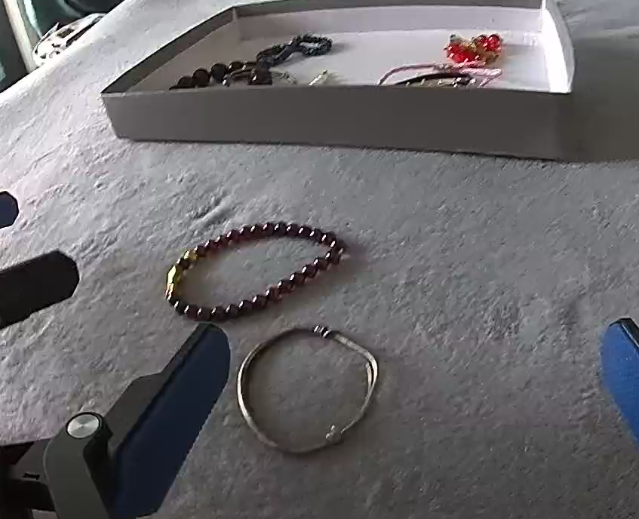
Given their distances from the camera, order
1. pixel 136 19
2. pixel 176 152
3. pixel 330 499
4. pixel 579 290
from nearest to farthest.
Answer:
pixel 330 499 < pixel 579 290 < pixel 176 152 < pixel 136 19

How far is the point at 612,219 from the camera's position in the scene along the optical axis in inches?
6.53

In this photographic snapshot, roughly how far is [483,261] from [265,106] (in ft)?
0.457

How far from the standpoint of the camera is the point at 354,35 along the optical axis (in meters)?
0.363

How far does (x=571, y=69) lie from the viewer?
19.3 centimetres

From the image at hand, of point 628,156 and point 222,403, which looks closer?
point 222,403

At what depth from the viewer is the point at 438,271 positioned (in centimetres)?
17.0

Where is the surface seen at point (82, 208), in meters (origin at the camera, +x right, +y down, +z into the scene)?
(-0.144, -0.025, 0.253)

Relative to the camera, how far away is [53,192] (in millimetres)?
276

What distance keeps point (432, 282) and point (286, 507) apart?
0.095 metres

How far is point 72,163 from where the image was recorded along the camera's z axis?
0.301 meters

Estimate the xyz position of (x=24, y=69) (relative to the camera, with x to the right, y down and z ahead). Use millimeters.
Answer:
(-1434, -800, 1722)

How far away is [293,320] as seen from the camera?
0.553 ft

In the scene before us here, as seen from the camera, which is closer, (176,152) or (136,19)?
(176,152)

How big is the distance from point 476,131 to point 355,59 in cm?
15.8

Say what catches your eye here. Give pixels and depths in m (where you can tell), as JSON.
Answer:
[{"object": "grey tray", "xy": [340, 127], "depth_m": 0.229}, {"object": "silver bangle", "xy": [308, 388]}, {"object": "dark purple bead bracelet", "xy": [259, 268]}]

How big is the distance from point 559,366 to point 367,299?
0.235 ft

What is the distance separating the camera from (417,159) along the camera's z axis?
221 mm
